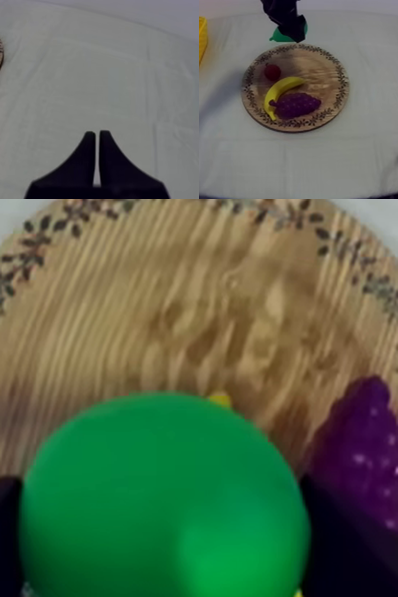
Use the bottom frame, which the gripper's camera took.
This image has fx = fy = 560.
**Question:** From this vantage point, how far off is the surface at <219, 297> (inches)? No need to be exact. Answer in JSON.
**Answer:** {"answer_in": 13}

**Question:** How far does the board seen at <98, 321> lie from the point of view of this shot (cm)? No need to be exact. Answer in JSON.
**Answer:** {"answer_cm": 33}

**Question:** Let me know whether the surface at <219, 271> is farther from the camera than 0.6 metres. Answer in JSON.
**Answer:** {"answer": false}

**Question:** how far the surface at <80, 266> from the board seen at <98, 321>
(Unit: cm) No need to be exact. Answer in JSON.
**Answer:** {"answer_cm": 4}

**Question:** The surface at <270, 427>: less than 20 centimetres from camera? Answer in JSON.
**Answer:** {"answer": false}

